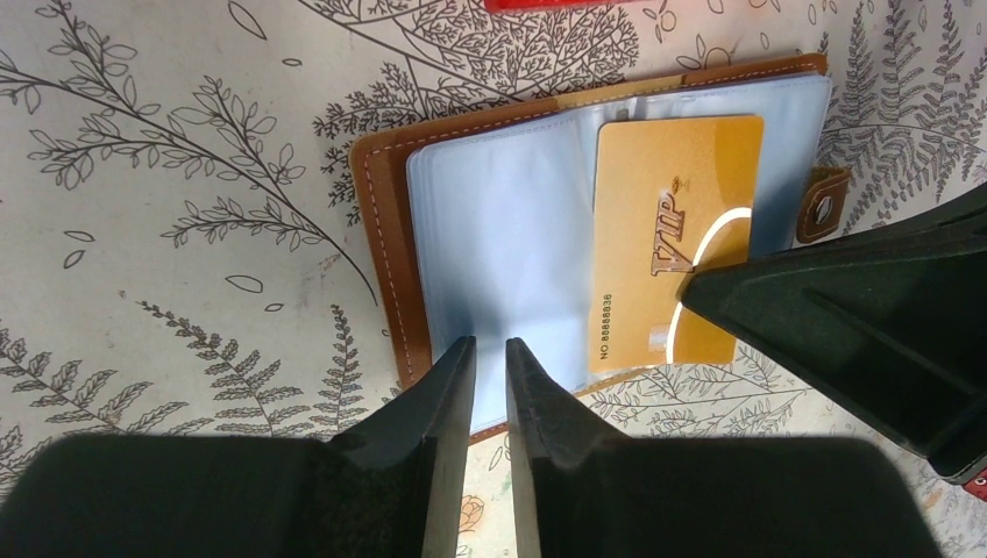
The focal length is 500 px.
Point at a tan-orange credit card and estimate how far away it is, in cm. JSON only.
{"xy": [676, 165], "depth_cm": 15.3}
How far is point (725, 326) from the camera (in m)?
0.17
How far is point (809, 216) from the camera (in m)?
0.18
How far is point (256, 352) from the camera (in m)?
0.13
